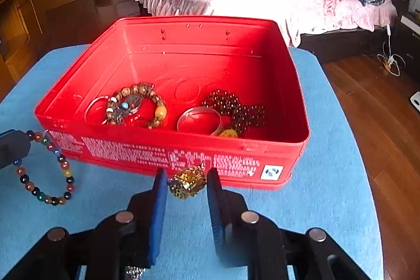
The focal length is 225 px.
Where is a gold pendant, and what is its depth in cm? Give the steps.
Position in the image: (187, 183)
Endpoints: (184, 169), (193, 196)
Span in the image = √((193 − 184)² + (196 − 169)²) = 28 px
Physical span ≈ 1.6 cm
Distance = focal length × physical span / span in the image = 225 × 1.6 / 28 = 12.9 cm
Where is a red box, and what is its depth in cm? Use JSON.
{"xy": [281, 72], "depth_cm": 24.3}
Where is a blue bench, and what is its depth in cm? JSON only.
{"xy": [336, 174], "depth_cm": 18.8}
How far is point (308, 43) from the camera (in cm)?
101.6
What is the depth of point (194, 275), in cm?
14.1
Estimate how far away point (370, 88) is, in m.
1.043
